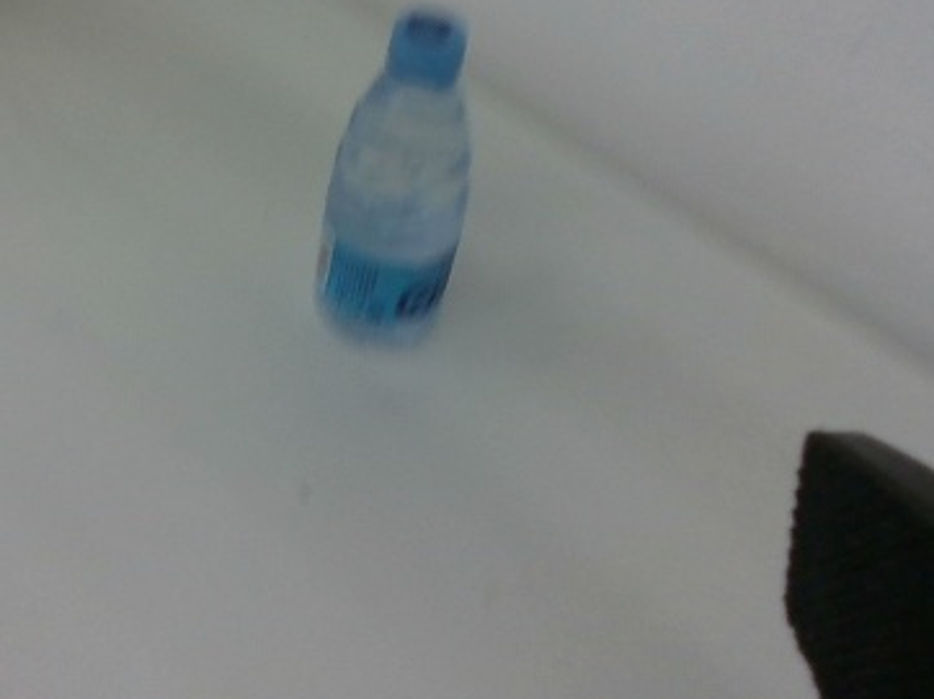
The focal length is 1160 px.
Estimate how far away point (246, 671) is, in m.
0.449
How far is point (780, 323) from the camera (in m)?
0.657
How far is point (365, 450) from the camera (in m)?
0.542
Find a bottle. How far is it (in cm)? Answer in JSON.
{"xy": [396, 199], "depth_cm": 52.3}
